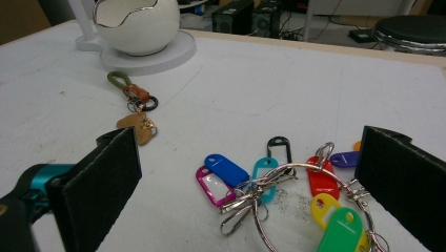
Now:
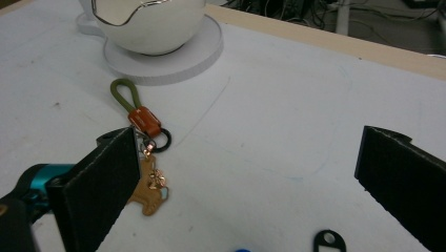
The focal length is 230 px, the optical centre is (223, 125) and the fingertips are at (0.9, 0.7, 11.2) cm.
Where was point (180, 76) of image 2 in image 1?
[163, 66]
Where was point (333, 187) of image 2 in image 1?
[281, 116]
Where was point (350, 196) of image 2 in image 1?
[293, 120]
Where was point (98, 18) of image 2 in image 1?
[98, 24]
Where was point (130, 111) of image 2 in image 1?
[124, 88]
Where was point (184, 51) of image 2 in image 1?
[165, 52]
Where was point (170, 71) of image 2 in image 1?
[155, 63]
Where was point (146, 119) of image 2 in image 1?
[137, 90]
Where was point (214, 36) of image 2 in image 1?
[187, 40]
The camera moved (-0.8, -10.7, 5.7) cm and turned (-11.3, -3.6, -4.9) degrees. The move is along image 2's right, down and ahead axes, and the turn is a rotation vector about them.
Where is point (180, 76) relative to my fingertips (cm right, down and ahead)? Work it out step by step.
In image 1: (163, 66)
Lens distortion: small
With the camera's turn undone = (163, 66) rotated by (11.3, 3.6, 4.9) degrees = (182, 11)
Disparity in y = 11 - 76 = -65 px
Pixels from centre = 11 - 125 = -114 px
Depth = (focal length * move down - pixels from centre * move ahead) / disparity = (230 * (-10.7) - (-114) * 5.7) / (-65) = (-2461 - (-649.8)) / (-65) = -1811.2 / (-65) = 27.9 cm
Right of the camera = (x - centre x) * depth / focal length = (180 - 223) * 27.9 / 230 = -5.2 cm
Down from the camera = (y - centre y) * depth / focal length = (76 - 125) * 27.9 / 230 = -5.9 cm
From the fingertips = (right, down, depth) - fingertips = (-5.2, -5.9, 27.9) - (0.9, 0.7, 11.2) = (-6.1, -6.6, 16.7) cm
If I closed now, would that point be between the fingertips? no
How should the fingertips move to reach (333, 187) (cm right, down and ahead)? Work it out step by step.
In image 1: (281, 116)
Lens distortion: small
With the camera's turn undone = (281, 116) rotated by (11.3, 3.6, 4.9) degrees = (301, 75)
Disparity in y = 75 - 187 = -112 px
Pixels from centre = 75 - 125 = -50 px
Depth = (focal length * move down - pixels from centre * move ahead) / disparity = (230 * (-10.7) - (-50) * 5.7) / (-112) = (-2461 - (-285)) / (-112) = -2176 / (-112) = 19.4 cm
Right of the camera: about 9.5 cm
Down from the camera: about 5.3 cm
From the fingertips = (right, down, depth) - fingertips = (9.5, 5.3, 19.4) - (0.9, 0.7, 11.2) = (8.6, 4.6, 8.2) cm
If I closed now, would that point be between the fingertips? no
